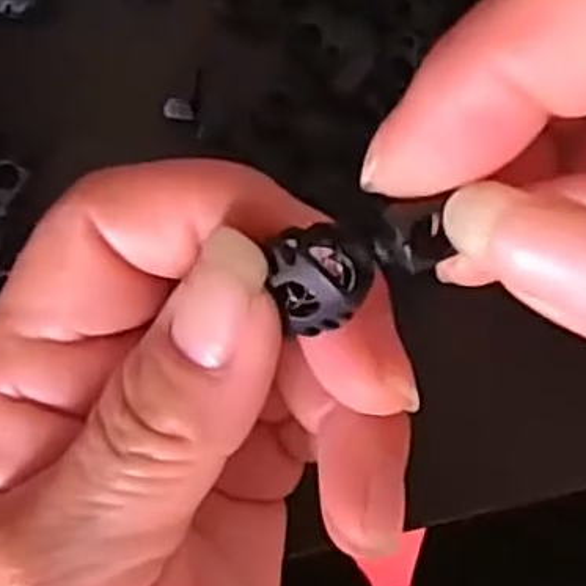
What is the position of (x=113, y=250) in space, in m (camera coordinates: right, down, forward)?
(-0.029, -0.007, 0.152)

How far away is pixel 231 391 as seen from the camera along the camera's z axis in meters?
0.142

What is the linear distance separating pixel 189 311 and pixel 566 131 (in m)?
0.061

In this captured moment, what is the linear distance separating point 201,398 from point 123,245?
0.029 meters

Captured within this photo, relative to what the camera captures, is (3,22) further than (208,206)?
Yes

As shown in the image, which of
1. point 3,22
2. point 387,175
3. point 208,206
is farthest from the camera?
point 3,22

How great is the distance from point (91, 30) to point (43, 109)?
2.1 cm

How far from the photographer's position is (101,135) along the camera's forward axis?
218 mm

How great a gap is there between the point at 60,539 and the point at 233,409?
1.28 inches

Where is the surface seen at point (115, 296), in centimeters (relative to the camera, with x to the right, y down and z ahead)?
(-2.9, 0.1, 15.4)

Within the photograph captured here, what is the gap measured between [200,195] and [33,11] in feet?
0.302

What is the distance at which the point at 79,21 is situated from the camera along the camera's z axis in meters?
0.215

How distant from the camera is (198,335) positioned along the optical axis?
142 millimetres

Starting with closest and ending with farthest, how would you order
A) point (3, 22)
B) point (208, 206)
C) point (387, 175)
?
point (387, 175)
point (208, 206)
point (3, 22)

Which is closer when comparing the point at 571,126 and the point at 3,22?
the point at 571,126

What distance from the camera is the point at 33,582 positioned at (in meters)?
0.139

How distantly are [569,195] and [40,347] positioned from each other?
86mm

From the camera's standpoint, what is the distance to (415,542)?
490mm

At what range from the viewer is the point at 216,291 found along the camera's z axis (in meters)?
0.141

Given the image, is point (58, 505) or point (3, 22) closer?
point (58, 505)

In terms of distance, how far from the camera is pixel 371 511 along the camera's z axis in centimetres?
15.9

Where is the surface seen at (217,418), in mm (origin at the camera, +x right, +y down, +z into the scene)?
(-11, 19, 142)

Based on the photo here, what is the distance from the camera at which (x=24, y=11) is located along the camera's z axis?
0.695ft
